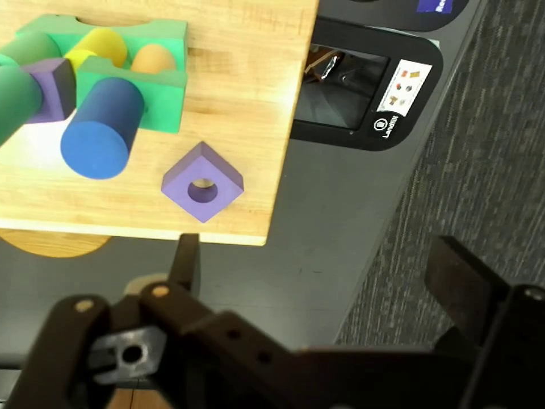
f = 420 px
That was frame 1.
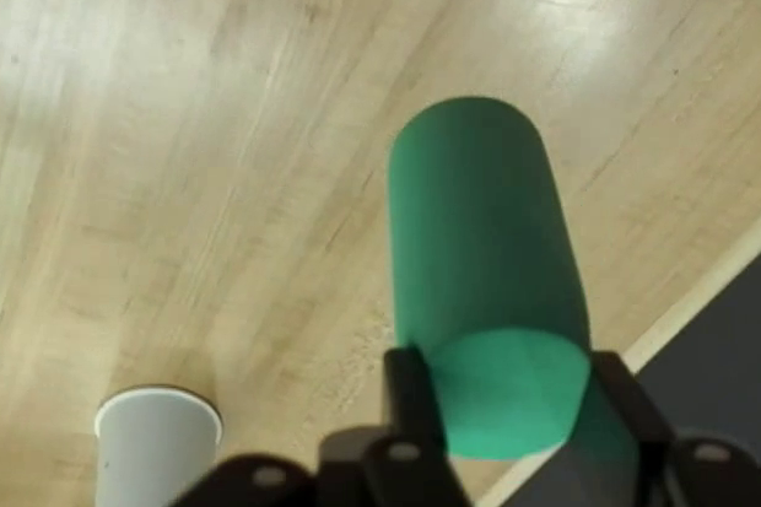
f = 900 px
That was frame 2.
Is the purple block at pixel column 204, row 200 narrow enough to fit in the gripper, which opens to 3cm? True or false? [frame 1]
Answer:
False
